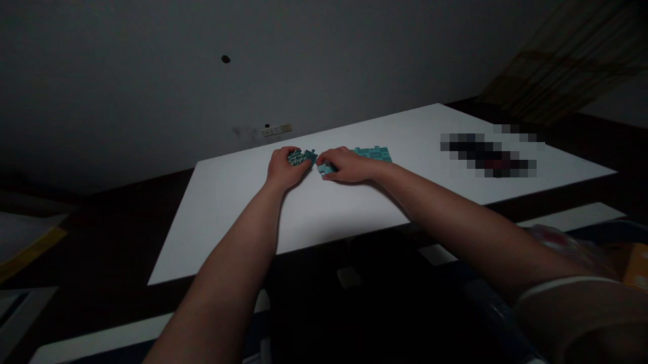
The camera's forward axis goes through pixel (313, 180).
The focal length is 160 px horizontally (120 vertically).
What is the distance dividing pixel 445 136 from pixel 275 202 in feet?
1.55

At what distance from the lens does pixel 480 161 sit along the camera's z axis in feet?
1.17

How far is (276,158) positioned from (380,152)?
0.27 meters

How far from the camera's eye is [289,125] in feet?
4.19

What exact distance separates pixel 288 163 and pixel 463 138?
1.403 ft

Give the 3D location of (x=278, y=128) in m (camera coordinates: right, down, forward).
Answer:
(-0.285, -0.560, 1.278)

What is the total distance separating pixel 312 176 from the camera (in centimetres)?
40.4

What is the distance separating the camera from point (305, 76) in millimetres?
1070

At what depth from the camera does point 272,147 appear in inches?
21.22

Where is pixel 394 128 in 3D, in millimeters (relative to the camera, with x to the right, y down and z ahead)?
(238, -202, 461)

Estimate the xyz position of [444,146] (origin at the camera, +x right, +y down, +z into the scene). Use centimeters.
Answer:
(33.6, -11.1, 40.0)

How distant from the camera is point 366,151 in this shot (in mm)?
430

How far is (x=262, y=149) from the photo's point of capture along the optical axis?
548mm

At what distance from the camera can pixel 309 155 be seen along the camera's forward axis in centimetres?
39.5

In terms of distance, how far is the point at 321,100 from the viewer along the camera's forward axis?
3.890 feet
